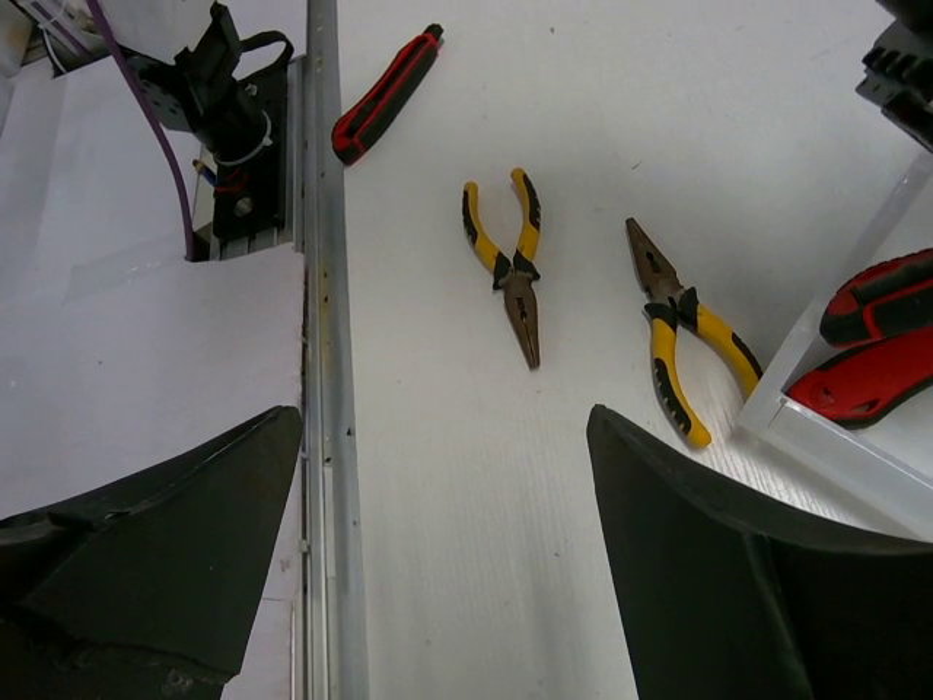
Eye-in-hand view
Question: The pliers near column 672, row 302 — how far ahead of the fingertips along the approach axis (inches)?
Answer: 7.0 inches

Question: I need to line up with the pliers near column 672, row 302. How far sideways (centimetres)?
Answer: 13.7 centimetres right

